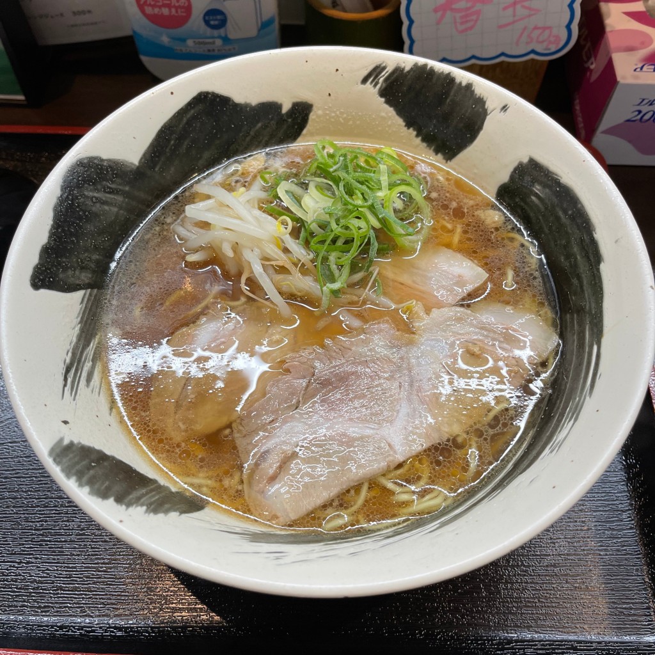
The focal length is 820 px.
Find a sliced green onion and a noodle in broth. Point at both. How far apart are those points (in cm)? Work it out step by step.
Sliced green onion: at (350, 210), depth: about 28.2 cm
Noodle in broth: at (251, 361), depth: about 27.4 cm
Offset in the image plane: about 6.2 cm
Depth offset = 28.2 - 27.4 = 0.8 cm
Straight-line distance = sqrt(offset in the image plane^2 + depth offset^2) = sqrt(6.2^2 + 0.8^2) = 6.3 cm
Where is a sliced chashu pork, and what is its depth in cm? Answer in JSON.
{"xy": [374, 404], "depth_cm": 26.4}
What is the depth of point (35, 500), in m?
0.272
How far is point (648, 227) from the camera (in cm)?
34.1
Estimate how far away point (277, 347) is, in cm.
27.7
